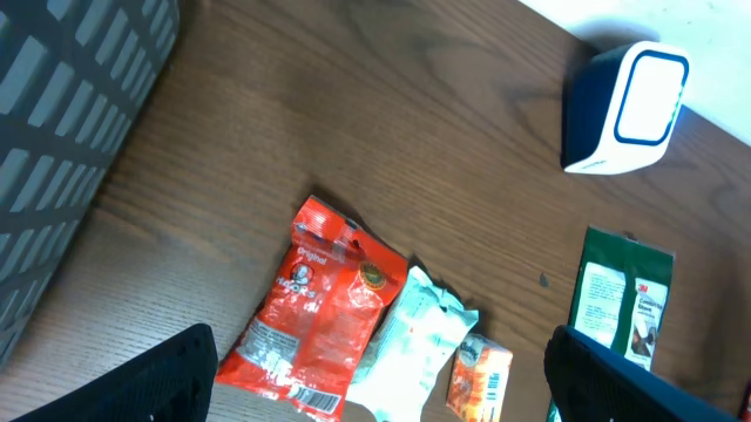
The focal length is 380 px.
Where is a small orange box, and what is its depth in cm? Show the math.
Position in the image: (484, 358)
Edges: (451, 374), (504, 384)
Apparent size = sqrt((504 - 451)^2 + (384 - 374)^2) = 54 px
Real size: about 5.2 cm
Depth = focal length * real size / apparent size = 380 * 5.2 / 54 = 36.6 cm
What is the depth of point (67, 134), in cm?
17.0
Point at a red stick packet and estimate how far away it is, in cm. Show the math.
Position in the image: (293, 361)
Edges: (277, 399), (361, 229)
Apparent size = sqrt((361 - 277)^2 + (399 - 229)^2) = 190 px
Real size: about 15.2 cm
Depth = focal length * real size / apparent size = 380 * 15.2 / 190 = 30.4 cm
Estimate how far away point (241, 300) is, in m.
0.318
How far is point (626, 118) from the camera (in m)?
0.359
